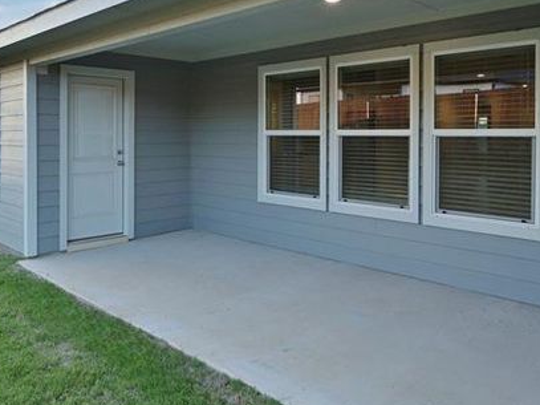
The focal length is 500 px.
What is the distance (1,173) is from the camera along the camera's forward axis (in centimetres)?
575

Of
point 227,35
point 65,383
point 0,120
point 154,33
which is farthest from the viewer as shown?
point 0,120

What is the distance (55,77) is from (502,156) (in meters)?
4.49

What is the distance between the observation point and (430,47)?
4.20 metres

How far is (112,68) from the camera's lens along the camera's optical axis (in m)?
5.58

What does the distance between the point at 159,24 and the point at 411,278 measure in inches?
119

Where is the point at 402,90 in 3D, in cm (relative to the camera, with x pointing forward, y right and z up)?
(451, 121, 105)

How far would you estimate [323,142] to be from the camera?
5.11 metres

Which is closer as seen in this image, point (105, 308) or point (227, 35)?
point (105, 308)

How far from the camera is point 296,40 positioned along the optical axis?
16.5 feet

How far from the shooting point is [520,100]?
3833 millimetres

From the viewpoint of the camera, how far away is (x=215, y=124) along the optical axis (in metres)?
6.12

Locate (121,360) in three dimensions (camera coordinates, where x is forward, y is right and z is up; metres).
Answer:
(3.00, -0.87, -0.89)

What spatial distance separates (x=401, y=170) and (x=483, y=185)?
2.38 ft

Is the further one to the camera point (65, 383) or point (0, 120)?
point (0, 120)

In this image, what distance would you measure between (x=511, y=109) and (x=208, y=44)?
10.1 feet

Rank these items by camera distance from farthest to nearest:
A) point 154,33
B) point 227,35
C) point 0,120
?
point 0,120, point 227,35, point 154,33

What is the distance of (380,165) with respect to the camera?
477 centimetres

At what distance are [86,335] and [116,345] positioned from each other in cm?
30

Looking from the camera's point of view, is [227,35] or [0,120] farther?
[0,120]

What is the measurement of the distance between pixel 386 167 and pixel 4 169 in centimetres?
431

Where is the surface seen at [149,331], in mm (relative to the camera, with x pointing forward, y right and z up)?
(3411, -811, -829)

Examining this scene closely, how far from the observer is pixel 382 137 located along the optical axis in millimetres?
4705
